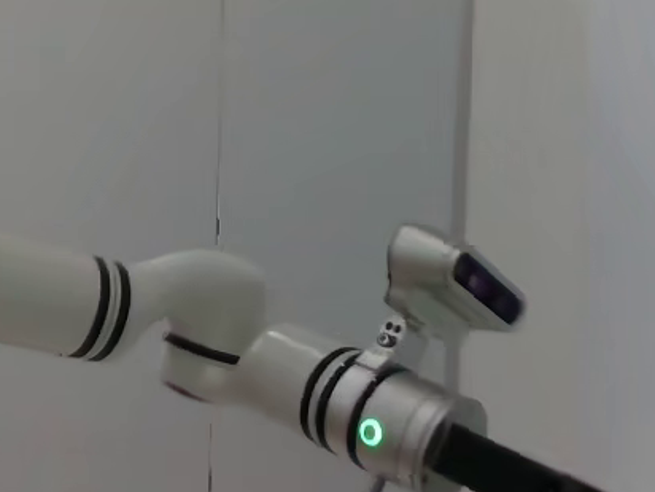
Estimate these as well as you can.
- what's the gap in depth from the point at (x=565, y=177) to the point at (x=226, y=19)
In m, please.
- 0.37 m
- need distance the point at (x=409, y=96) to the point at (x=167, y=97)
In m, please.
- 0.35 m
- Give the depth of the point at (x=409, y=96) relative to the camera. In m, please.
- 1.44 m
